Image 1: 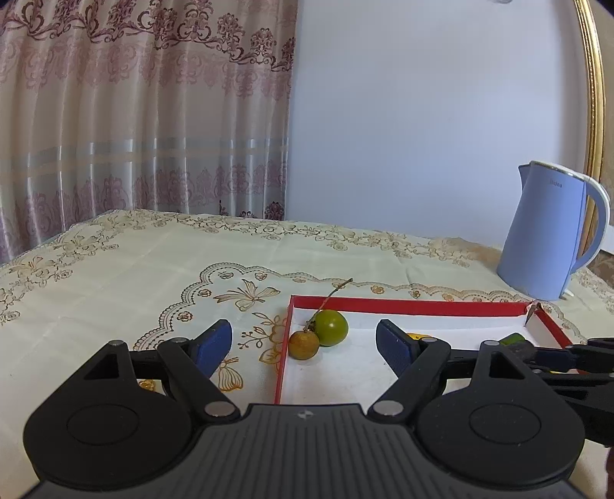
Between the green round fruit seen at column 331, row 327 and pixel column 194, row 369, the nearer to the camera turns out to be pixel column 194, row 369.
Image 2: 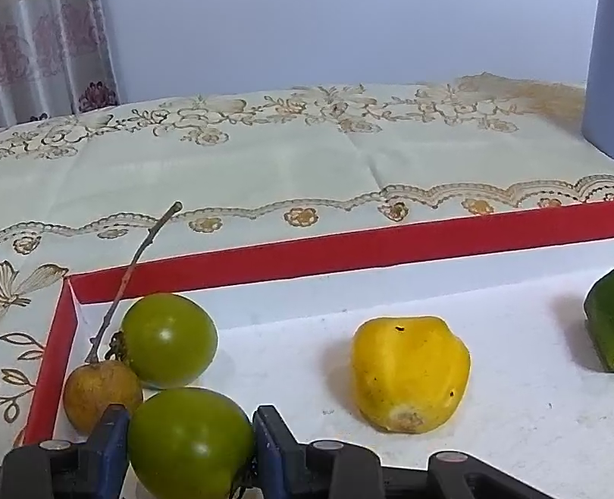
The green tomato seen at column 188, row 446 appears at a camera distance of 12.0 cm.
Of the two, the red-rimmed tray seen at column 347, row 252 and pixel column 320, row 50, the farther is pixel column 320, row 50.
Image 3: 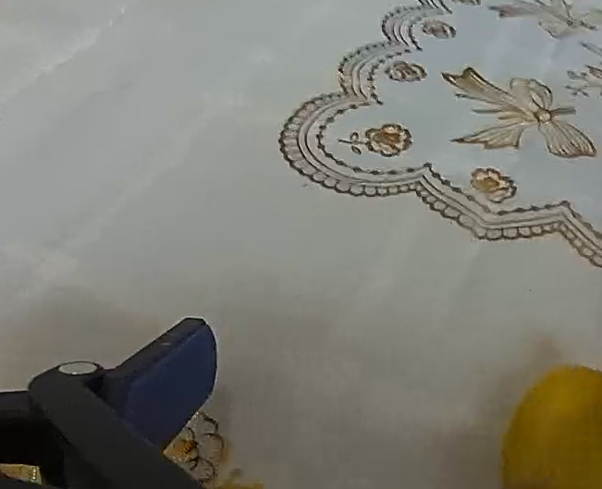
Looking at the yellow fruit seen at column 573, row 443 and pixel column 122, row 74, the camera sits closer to the yellow fruit seen at column 573, row 443.
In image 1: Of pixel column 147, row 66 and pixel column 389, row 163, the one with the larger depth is pixel column 389, row 163.
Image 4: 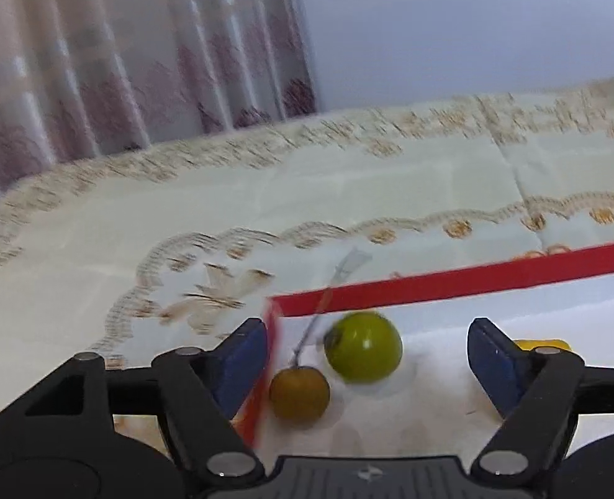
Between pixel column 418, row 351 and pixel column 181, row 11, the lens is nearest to pixel column 418, row 351.
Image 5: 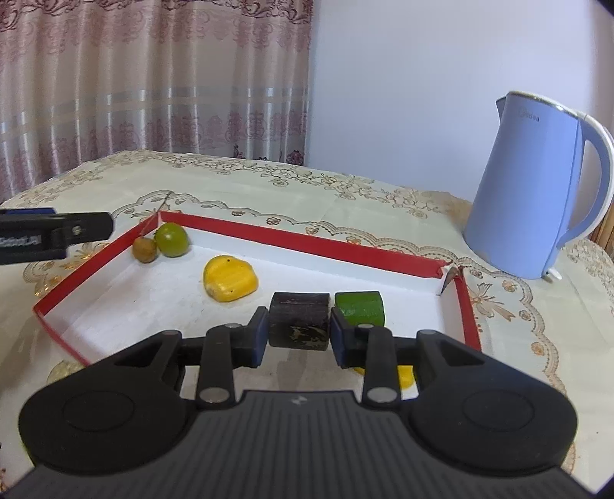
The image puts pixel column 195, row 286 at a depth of 24.4 cm.
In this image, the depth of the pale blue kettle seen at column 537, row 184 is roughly 24.9 cm.
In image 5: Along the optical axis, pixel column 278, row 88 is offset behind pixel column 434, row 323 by 91.7 cm.
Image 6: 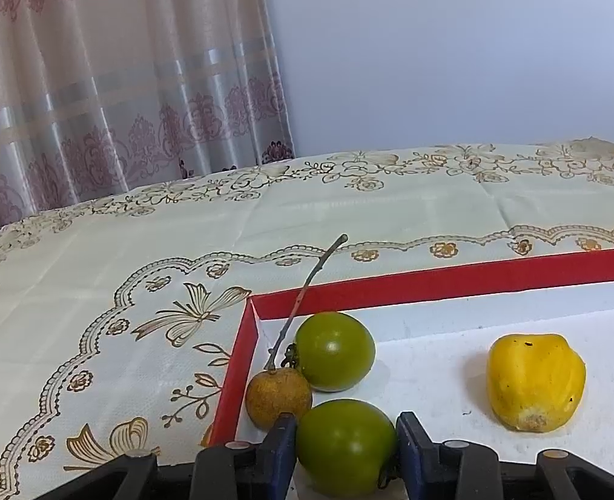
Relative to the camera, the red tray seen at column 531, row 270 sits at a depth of 20.2 cm.
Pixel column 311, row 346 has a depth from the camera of 18.2 cm.
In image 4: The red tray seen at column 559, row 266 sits 21.1 cm from the camera.
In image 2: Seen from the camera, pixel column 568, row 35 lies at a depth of 97.8 cm.
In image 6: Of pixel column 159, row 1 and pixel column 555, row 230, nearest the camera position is pixel column 555, row 230.
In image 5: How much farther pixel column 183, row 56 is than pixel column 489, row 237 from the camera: 48.6 cm.
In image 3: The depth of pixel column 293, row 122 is 26.9 cm.
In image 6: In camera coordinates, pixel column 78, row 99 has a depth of 79.8 cm.
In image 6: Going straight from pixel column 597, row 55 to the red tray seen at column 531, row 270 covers 94.5 cm.
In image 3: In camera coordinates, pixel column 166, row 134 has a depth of 25.9 cm.
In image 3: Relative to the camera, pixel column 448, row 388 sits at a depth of 17.8 cm.
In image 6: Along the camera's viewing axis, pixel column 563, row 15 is 81.4 cm out.
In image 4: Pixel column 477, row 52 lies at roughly 98.8 cm from the camera.
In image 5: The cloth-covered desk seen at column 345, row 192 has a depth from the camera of 47.6 cm.
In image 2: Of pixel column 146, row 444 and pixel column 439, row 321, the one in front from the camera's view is pixel column 146, row 444.
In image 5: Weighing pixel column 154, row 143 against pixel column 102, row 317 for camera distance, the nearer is pixel column 102, row 317.
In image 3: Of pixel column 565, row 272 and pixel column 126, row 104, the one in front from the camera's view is pixel column 565, row 272.
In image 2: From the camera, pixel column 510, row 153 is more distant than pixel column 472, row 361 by 18.6 cm.
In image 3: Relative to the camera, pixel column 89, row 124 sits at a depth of 26.2 cm.
